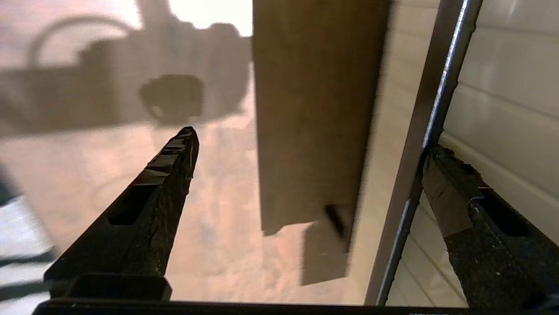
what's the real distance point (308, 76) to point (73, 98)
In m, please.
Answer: 0.29 m.
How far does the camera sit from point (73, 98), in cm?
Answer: 33 cm.
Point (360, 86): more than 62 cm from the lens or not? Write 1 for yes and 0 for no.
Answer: 0
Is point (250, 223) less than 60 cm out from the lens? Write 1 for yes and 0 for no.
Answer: 1
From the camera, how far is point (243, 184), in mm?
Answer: 451 mm.
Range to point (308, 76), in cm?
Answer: 38 cm.
